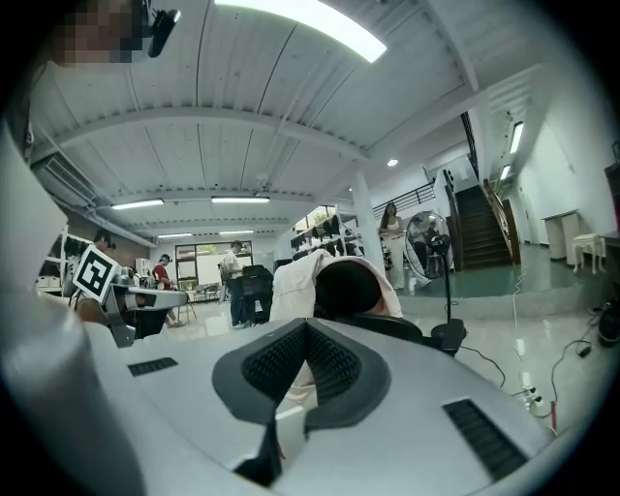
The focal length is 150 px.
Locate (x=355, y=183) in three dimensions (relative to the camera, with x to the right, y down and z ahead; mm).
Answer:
(861, -1209, 2644)

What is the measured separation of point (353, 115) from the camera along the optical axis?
155.5 centimetres

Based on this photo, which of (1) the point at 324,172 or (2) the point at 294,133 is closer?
(2) the point at 294,133

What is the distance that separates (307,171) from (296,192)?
862 millimetres

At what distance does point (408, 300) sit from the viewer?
215.8 centimetres

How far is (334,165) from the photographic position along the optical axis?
2.687m

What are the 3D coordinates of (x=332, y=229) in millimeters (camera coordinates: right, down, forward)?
(391, -298, 2546)

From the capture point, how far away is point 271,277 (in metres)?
1.959

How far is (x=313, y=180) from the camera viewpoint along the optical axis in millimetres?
3180

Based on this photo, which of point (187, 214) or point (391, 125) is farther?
point (187, 214)

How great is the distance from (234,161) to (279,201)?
1.638m

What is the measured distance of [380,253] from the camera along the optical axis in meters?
2.454

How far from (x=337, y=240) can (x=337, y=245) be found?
83mm

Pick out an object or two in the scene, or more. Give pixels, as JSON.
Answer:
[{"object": "clothing", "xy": [291, 282]}]

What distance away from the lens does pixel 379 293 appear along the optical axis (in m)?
0.312

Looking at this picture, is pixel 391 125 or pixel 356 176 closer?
pixel 391 125

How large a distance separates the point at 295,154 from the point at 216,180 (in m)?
1.663

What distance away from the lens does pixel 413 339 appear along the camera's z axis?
0.762 feet
